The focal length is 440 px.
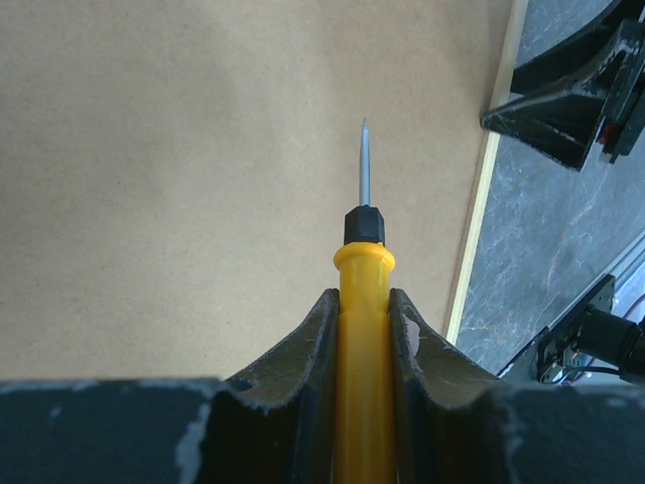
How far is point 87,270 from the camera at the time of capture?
199mm

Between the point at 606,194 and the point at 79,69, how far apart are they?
573 millimetres

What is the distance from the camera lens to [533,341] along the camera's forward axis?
0.497 m

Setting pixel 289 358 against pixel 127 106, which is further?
pixel 127 106

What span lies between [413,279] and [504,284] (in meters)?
0.149

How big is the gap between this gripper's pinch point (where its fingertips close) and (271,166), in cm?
11.3

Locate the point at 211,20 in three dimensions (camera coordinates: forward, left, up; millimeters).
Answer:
(201, 49, 99)

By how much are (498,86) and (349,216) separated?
260mm

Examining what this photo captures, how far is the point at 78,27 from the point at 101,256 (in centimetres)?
9.2

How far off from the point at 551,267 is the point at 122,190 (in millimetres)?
454

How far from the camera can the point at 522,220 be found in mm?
415

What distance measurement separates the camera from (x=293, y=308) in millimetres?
267

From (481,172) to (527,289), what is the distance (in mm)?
177

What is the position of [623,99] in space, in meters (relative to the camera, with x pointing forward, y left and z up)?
(0.233, -0.174, 0.083)

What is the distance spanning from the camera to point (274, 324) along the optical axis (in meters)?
0.262

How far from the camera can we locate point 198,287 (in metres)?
0.230

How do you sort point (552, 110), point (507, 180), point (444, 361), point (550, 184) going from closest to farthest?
point (444, 361)
point (552, 110)
point (507, 180)
point (550, 184)

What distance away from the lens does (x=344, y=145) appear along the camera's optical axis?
25.9 centimetres

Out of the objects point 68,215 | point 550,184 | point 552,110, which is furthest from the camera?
point 550,184

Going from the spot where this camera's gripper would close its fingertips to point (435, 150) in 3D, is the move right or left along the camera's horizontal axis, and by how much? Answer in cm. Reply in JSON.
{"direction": "right", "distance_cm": 6.7}

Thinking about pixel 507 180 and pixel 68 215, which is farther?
pixel 507 180

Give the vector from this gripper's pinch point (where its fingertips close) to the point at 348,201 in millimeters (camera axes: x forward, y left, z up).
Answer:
(123, -2, 44)

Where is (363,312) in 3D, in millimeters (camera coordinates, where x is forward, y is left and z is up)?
(119, -11, -19)

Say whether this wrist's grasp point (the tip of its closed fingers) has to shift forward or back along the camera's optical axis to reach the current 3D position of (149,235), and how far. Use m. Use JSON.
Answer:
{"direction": "forward", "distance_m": 0.061}

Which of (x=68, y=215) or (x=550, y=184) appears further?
(x=550, y=184)

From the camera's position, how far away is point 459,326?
15.32 inches

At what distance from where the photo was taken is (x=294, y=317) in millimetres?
270
